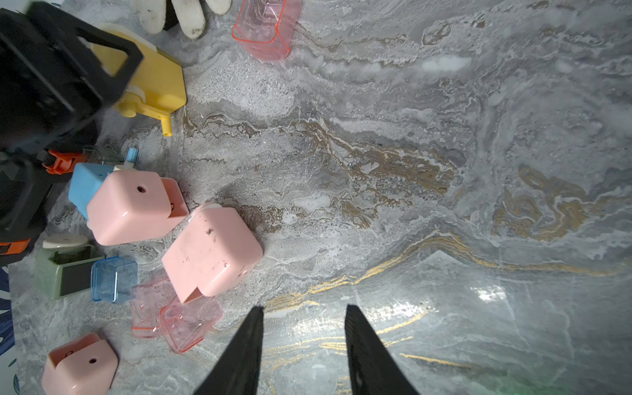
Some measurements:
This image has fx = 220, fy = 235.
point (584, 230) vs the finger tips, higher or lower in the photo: higher
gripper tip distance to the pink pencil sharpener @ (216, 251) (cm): 12.9
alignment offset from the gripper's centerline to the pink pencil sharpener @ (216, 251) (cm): left: 8.1 / down: 4.3
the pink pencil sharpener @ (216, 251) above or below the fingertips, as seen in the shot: above
